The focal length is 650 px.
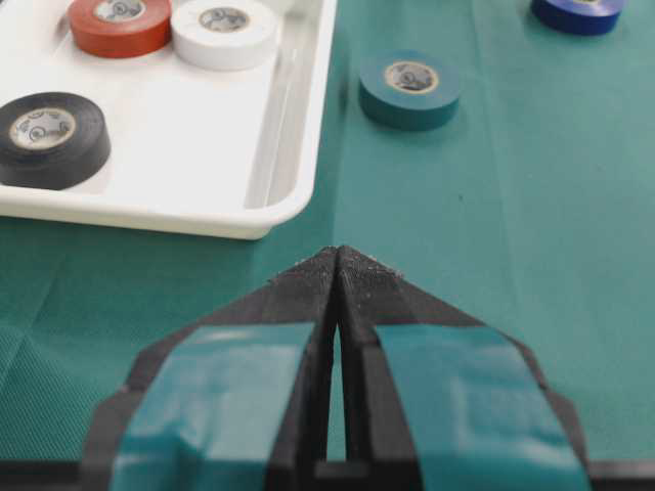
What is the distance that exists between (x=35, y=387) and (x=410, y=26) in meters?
0.40

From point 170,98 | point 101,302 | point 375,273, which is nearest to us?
point 375,273

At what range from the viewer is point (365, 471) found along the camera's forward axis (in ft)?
0.20

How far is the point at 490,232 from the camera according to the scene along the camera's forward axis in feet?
1.24

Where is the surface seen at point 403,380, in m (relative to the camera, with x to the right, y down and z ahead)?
(0.009, 0.015, 0.068)

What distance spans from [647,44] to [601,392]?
36.0 cm

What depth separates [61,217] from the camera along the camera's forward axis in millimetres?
341

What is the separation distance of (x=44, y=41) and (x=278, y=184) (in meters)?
0.22

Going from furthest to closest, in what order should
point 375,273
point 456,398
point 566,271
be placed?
point 566,271 > point 375,273 > point 456,398

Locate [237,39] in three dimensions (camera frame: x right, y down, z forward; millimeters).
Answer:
(-55, -142, 458)

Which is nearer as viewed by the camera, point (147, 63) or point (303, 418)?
point (303, 418)

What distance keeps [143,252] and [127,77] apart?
0.17 metres

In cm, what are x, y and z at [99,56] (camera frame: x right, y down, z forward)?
(-15.5, -13.2, 46.5)

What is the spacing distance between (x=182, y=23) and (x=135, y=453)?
45.4 cm

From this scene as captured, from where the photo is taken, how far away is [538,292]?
0.35 m

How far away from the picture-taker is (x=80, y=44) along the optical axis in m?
0.46

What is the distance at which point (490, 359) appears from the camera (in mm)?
70

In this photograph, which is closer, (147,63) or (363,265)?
(363,265)

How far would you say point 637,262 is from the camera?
369mm

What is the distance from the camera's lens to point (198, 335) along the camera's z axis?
0.254 feet

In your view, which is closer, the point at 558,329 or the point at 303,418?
the point at 303,418

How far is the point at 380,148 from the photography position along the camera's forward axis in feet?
1.39

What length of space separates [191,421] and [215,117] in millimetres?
387
